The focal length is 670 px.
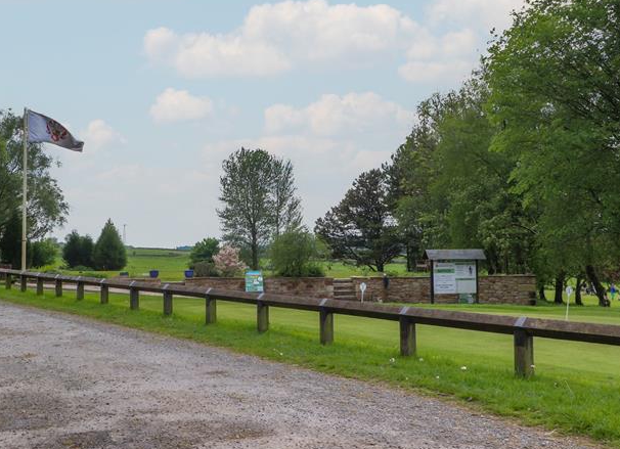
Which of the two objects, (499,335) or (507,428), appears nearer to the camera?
(507,428)

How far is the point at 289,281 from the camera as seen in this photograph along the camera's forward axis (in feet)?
110

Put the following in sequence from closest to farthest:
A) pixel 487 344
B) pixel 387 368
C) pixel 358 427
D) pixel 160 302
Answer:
pixel 358 427, pixel 387 368, pixel 487 344, pixel 160 302

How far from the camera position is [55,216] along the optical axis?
5910 centimetres

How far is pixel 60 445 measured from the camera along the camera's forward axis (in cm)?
503

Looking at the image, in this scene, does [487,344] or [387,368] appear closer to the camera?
[387,368]

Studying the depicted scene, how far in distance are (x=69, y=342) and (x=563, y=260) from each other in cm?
2663

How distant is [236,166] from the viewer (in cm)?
6927

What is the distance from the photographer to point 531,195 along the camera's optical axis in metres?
29.2

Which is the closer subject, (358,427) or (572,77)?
(358,427)

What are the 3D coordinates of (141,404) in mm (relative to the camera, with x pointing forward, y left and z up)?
(6437, 1633, -1746)

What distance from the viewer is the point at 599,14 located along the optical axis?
23.9 meters

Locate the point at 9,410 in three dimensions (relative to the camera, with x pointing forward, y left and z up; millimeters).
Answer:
(6174, 2808, -1741)

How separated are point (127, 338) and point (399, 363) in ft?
17.6

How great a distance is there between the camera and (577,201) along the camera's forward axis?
2830cm

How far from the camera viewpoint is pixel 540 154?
26.8 m

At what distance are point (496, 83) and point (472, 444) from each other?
24.5 m

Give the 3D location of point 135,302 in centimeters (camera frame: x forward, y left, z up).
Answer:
(1642, 432, -193)

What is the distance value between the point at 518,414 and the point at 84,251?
55016mm

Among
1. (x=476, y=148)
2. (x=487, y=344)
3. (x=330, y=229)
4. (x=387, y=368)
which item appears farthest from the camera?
(x=330, y=229)

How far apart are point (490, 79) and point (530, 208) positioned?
1040 cm

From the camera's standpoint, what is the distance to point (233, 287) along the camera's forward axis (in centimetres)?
3265

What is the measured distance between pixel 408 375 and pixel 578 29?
2114cm
